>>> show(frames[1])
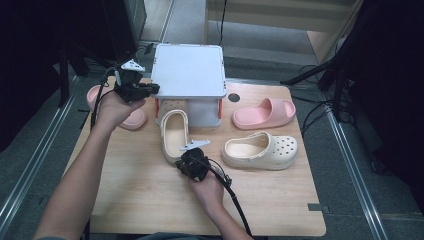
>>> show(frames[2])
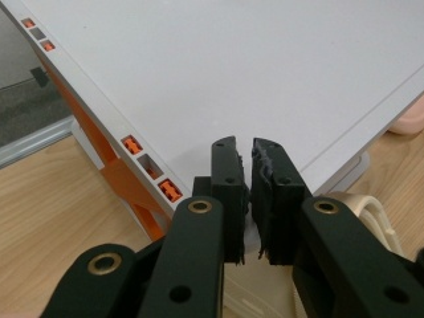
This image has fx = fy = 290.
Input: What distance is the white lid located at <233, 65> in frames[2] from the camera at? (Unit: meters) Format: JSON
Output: {"result_m": 0.146}
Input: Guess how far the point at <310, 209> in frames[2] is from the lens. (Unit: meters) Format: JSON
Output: {"result_m": 0.071}
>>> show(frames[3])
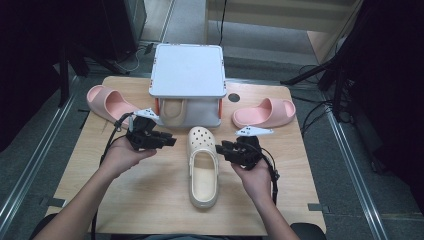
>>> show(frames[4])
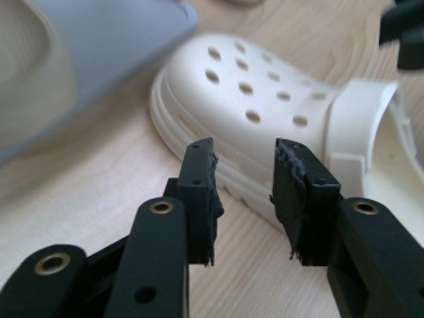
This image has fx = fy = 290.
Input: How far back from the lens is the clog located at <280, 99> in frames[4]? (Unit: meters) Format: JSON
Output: {"result_m": 0.177}
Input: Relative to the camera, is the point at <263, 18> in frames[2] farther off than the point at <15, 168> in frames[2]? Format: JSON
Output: {"result": false}
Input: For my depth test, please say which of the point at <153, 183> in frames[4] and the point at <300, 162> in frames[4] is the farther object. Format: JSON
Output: {"result": "point at <153, 183> in frames[4]"}
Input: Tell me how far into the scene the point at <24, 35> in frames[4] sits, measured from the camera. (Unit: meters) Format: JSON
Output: {"result_m": 0.177}
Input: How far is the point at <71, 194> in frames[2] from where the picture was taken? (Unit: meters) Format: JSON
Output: {"result_m": 0.293}
